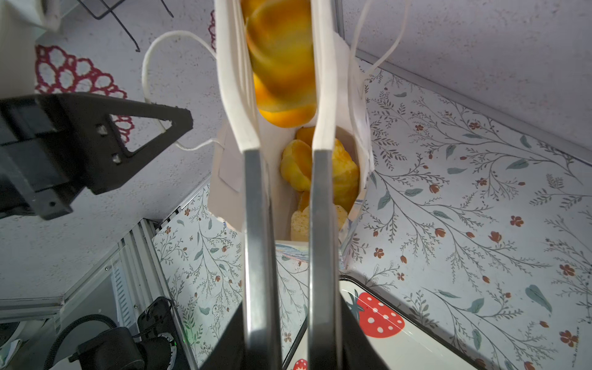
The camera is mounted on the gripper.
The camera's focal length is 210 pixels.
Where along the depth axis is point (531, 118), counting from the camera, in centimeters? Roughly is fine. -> around 38 cm
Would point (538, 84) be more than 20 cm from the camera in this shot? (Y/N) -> Y
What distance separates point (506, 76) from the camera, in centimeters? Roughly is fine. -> around 37 cm
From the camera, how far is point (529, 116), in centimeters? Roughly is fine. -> around 38 cm
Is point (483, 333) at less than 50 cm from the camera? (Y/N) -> Y
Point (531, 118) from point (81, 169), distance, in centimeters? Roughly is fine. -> around 64 cm
